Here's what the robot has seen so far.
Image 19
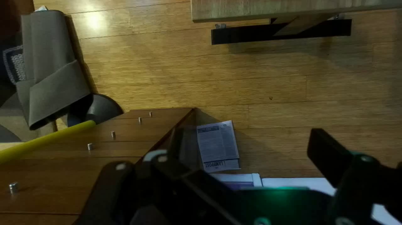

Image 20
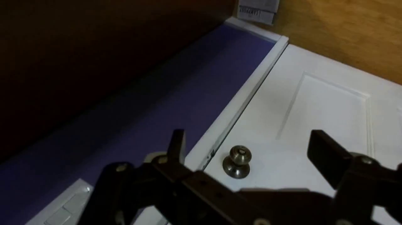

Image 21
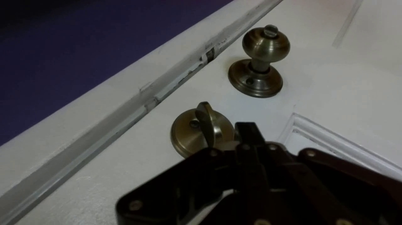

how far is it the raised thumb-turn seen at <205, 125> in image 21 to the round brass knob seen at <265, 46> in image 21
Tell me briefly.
Straight line: 10.8 cm.
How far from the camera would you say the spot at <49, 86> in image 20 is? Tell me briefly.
49.3 cm or so.
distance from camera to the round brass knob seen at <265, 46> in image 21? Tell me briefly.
It's about 24.1 cm away.
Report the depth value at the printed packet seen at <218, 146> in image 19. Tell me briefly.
Roughly 83.5 cm.
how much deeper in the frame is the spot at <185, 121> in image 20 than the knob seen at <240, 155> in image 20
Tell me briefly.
Depth difference is 12.8 cm.
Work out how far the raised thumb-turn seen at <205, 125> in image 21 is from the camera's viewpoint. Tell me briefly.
Close to 20.6 cm.
